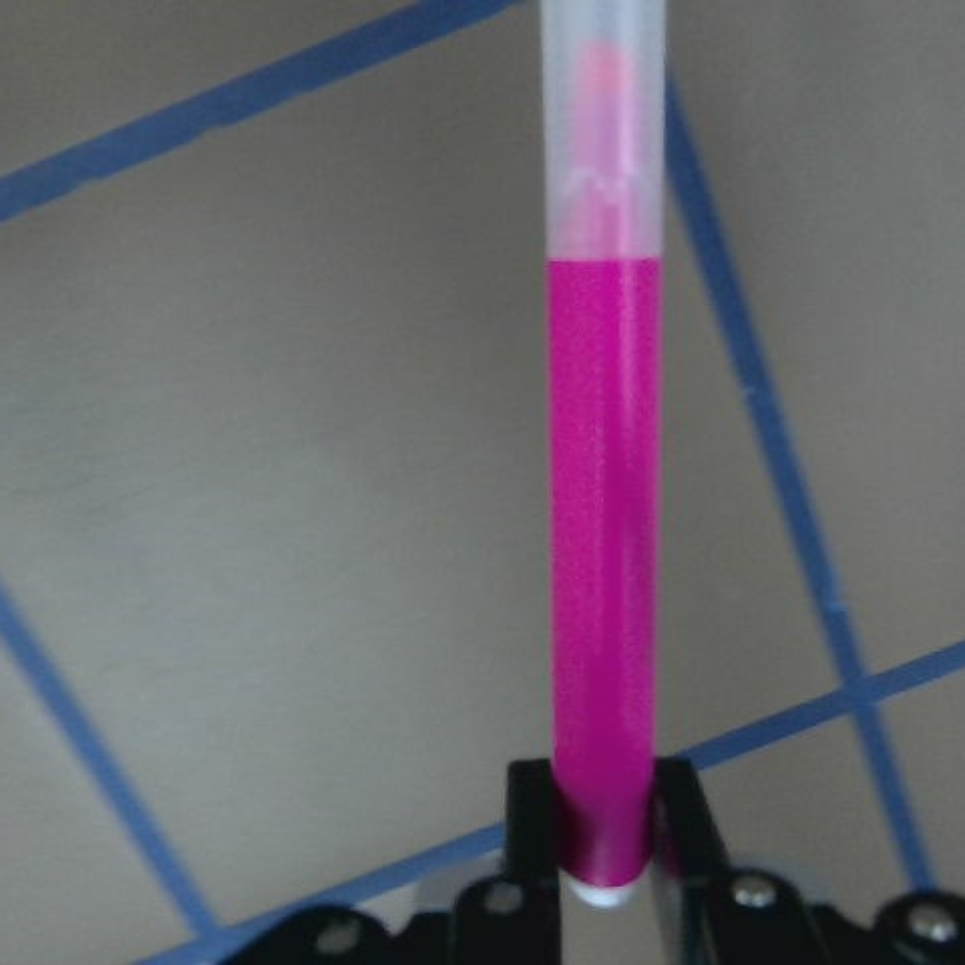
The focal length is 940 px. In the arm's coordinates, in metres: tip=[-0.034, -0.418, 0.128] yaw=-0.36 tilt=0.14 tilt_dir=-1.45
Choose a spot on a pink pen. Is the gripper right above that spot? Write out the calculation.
Pink pen: pixel (604, 45)
Where the gripper would land: (599, 819)
Gap right in the picture ≈ -0.002 m
Gap up in the picture ≈ 0.118 m
Picture right, in the arm's axes = (cos(yaw), sin(yaw)) = (cos(-0.36), sin(-0.36)) = (0.936, -0.352)
Picture up, in the arm's axes = (-sin(yaw), cos(yaw)) = (0.352, 0.936)
Move = gap right × picture right + gap up × picture up = -0.002 × (0.936, -0.352) + 0.118 × (0.352, 0.936) = (0.040, 0.111) m
Goal = tip + move = (-0.034, -0.418) + (0.040, 0.111) = (0.006, -0.307) m
Distance to move = √(0.040² + 0.111²) = 0.118 m
Lined up (within 0.02 m)? 0.118 ≥ 0.02, so no
